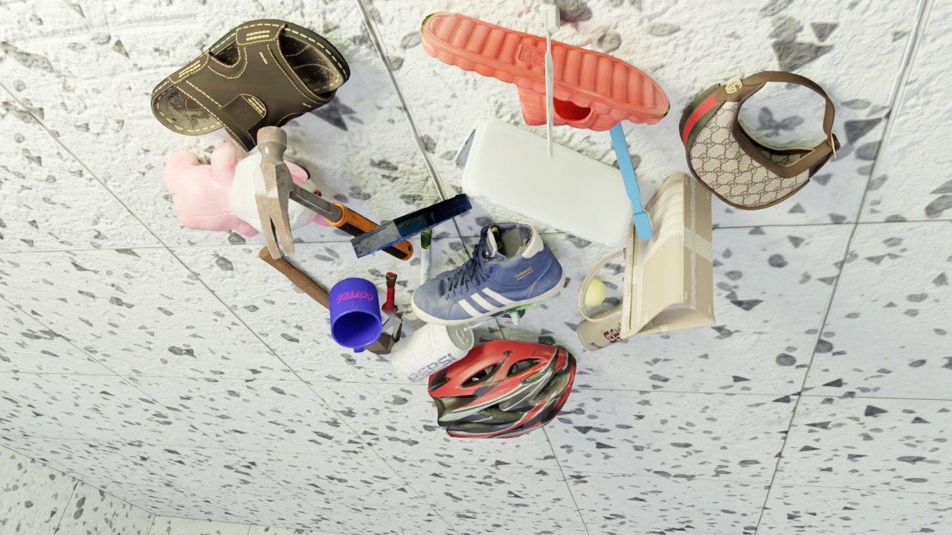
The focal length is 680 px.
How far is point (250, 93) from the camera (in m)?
0.704
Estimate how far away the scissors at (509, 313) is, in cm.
100.3
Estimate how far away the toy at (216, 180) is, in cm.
88.6
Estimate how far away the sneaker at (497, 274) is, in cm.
94.2
